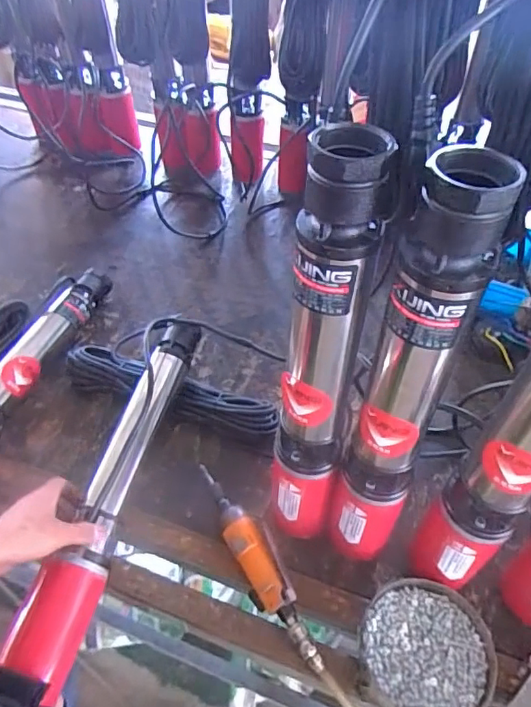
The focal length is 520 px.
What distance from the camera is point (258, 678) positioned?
1.16m

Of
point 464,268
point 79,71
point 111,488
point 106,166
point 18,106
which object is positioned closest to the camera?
point 464,268

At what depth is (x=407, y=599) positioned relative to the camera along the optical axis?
0.63 metres

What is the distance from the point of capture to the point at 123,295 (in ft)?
3.29

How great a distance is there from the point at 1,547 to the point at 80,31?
39.05 inches

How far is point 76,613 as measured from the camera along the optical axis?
1.931 feet

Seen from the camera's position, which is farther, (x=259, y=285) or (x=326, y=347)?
(x=259, y=285)

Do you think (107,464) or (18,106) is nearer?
(107,464)

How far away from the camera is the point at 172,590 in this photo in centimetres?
66.0

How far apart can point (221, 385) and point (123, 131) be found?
2.566 feet

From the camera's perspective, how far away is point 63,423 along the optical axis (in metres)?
0.80

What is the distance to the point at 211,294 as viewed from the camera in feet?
3.26

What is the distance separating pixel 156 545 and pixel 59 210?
2.680 feet

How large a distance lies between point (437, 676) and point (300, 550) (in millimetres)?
196

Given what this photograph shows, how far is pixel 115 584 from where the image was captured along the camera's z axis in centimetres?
66.2

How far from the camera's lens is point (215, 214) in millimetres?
1139

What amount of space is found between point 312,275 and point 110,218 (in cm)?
86.0

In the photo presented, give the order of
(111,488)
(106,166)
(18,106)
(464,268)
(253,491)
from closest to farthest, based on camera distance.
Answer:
(464,268)
(111,488)
(253,491)
(106,166)
(18,106)

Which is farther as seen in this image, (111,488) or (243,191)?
(243,191)

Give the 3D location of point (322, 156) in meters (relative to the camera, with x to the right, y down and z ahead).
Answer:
(0.035, -0.123, 0.314)

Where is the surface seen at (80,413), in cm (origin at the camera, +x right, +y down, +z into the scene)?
(-28.8, 9.2, 80.8)

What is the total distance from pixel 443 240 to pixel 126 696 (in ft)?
4.52

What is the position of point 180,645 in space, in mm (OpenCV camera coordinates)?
(-192, 649, 1201)
